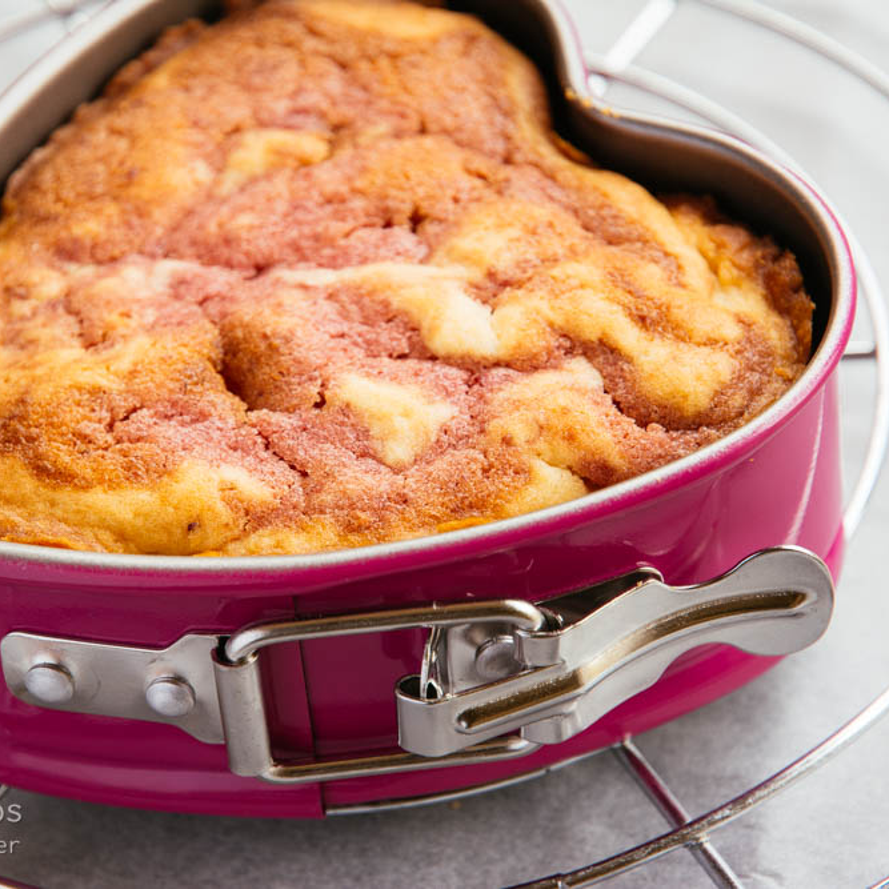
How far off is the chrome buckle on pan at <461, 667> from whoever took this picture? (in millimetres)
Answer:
It's about 219 millimetres away.
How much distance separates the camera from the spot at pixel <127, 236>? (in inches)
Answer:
About 10.7 inches.
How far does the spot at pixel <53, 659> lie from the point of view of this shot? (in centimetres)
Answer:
Roughly 22.2 centimetres.
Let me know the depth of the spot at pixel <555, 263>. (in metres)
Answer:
Looks like 0.254 metres.
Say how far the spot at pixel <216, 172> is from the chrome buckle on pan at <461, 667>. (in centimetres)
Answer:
I get 9.1 centimetres.
